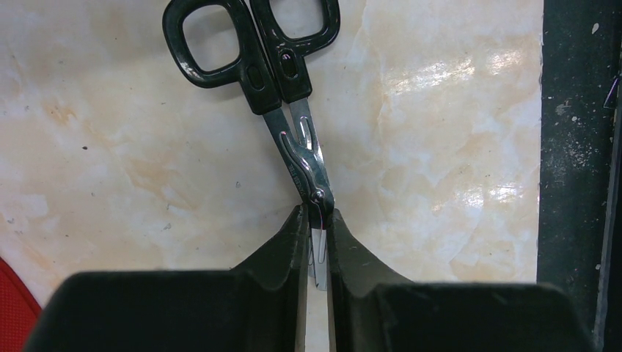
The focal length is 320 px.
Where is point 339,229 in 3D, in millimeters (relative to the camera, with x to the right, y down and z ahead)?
(8, 19, 113)

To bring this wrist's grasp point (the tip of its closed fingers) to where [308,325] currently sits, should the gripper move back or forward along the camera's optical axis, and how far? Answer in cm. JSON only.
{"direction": "forward", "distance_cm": 2.7}

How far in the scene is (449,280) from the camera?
153 mm

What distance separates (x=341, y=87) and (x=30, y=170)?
16.0cm

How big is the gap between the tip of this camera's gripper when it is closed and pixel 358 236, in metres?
0.023

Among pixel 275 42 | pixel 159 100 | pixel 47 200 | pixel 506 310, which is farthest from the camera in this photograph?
pixel 47 200

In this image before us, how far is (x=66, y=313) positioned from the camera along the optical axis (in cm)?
3.1

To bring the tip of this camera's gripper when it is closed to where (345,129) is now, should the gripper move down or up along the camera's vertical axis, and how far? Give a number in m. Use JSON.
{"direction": "up", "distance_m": 0.039}

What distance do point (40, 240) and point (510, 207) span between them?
242 millimetres

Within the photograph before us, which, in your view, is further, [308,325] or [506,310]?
[308,325]

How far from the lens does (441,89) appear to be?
12.8 centimetres

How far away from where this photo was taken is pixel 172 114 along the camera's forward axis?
5.56 inches

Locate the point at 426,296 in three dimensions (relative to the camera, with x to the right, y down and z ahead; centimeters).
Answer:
(1.1, 1.2, 3.2)

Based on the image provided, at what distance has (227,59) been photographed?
13.1cm

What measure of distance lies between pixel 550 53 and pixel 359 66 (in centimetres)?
8.3

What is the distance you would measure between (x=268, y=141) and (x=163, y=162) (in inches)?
2.08

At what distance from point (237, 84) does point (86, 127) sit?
0.251 feet

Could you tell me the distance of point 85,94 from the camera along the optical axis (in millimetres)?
142

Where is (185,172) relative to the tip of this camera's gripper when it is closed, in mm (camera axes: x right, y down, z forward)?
(-62, -21, 1)

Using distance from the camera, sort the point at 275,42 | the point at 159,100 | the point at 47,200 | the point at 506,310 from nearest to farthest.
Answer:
the point at 506,310 → the point at 275,42 → the point at 159,100 → the point at 47,200

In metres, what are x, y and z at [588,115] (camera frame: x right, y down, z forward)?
(0.122, -0.027, 0.140)

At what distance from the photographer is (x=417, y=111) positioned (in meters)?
0.132

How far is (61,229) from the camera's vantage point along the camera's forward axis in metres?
0.168

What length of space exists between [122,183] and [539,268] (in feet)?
0.722

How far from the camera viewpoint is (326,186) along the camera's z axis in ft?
0.465

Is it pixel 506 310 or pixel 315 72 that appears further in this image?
pixel 315 72
